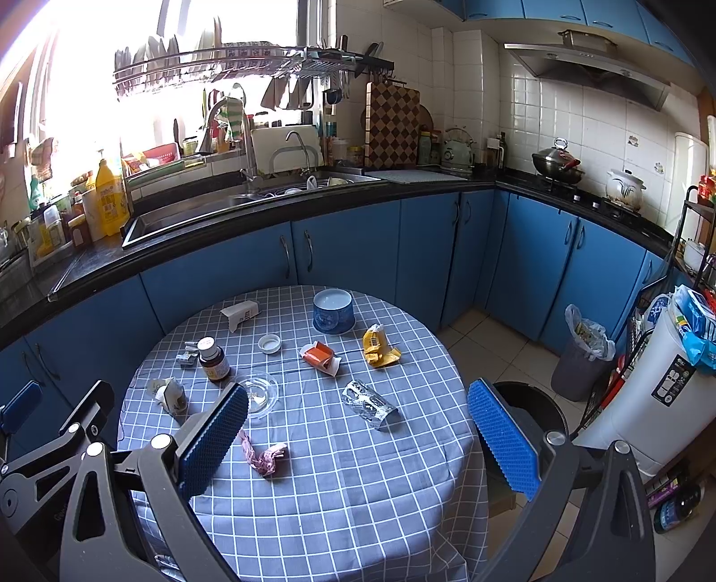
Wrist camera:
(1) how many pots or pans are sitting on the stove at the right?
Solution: Two
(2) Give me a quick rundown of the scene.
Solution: It's a kitchen with cabinets and a dark countertop running around a sink and stove, seen past two gripper arms. In front is a cloth-covered round table with assorted small items and what looks like litter scattered on it. Bins and a shelf rack stand on the right.
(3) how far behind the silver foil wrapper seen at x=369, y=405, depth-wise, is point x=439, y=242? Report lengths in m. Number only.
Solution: 0.694
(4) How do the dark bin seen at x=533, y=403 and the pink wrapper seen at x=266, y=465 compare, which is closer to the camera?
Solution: pink wrapper
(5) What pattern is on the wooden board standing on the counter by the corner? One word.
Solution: Checkered
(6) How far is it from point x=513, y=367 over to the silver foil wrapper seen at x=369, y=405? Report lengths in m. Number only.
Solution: 1.126
